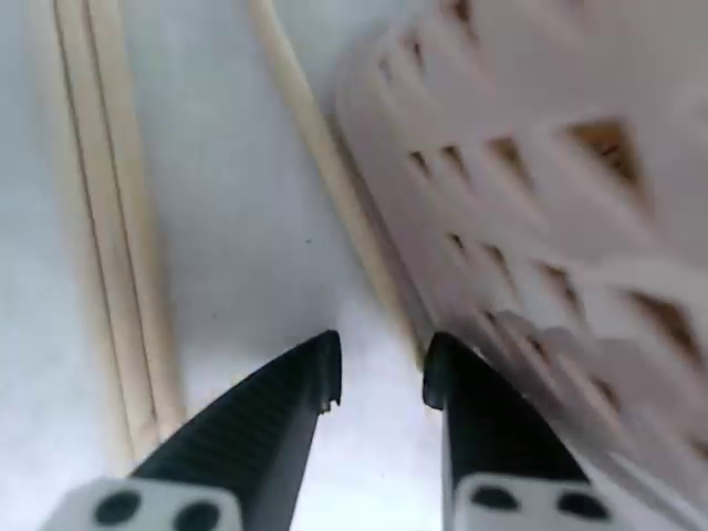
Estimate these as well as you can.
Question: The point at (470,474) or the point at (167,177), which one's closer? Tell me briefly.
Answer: Should be the point at (470,474).

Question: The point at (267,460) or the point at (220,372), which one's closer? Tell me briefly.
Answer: Should be the point at (267,460).

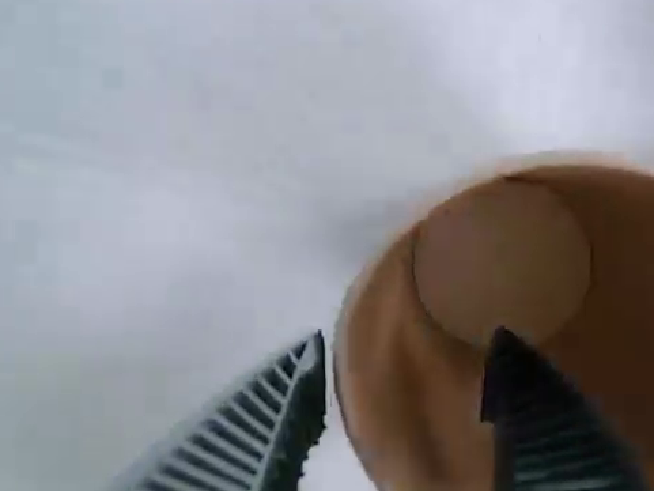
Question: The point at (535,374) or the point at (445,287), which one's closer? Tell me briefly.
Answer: Should be the point at (535,374).

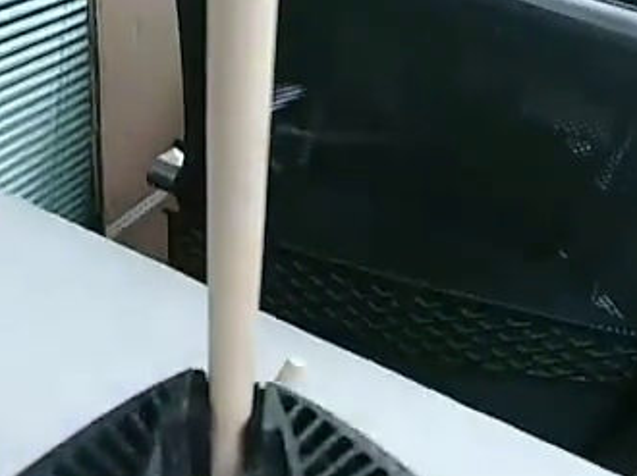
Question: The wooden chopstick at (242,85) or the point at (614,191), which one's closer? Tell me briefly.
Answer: Should be the wooden chopstick at (242,85).

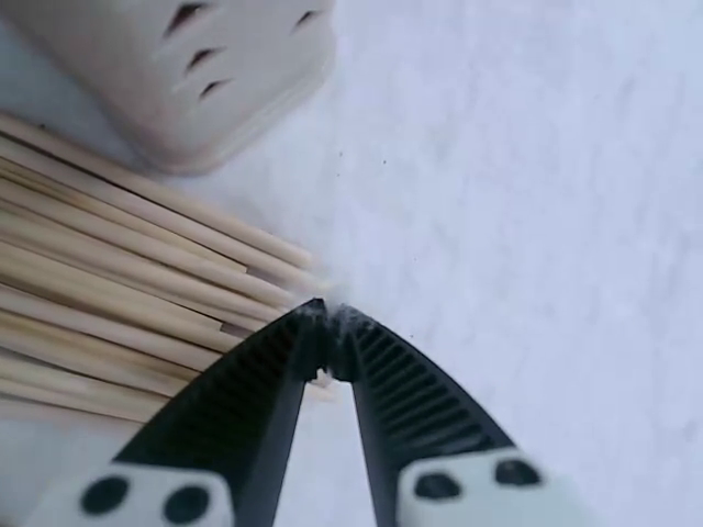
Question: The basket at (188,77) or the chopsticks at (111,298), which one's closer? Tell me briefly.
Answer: Should be the basket.

